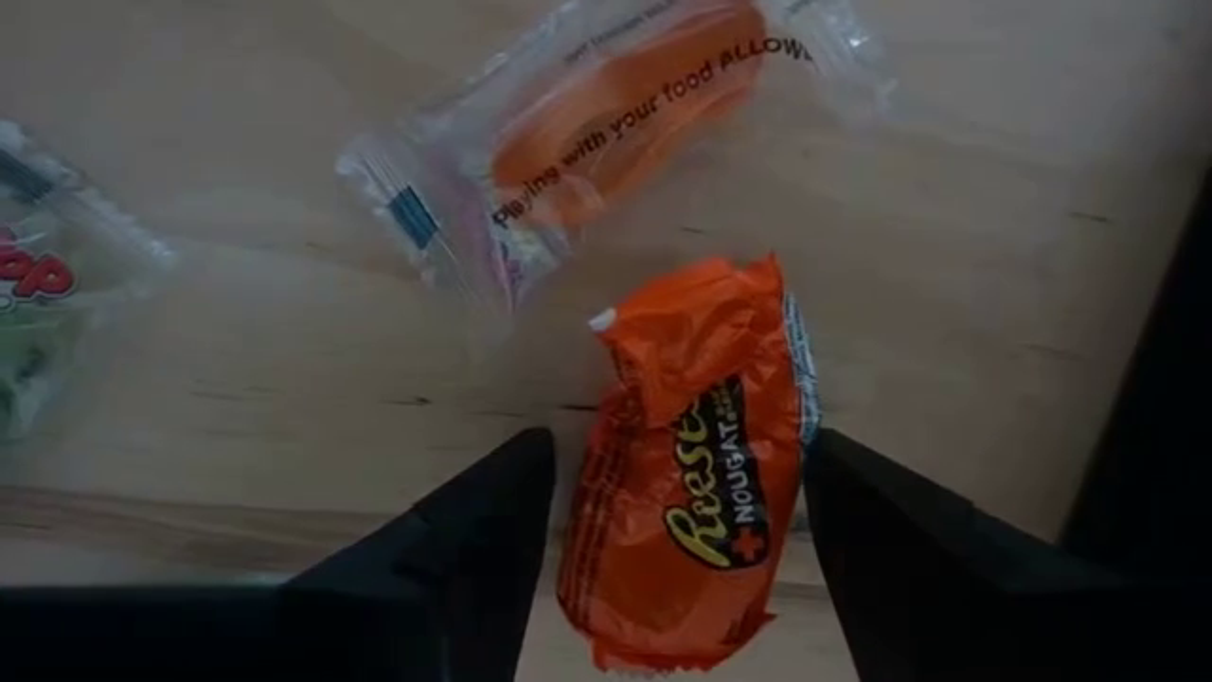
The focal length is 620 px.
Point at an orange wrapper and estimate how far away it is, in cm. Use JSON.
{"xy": [709, 415], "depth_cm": 9.3}
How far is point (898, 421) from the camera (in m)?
0.113
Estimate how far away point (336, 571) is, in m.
0.060
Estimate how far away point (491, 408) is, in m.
0.100
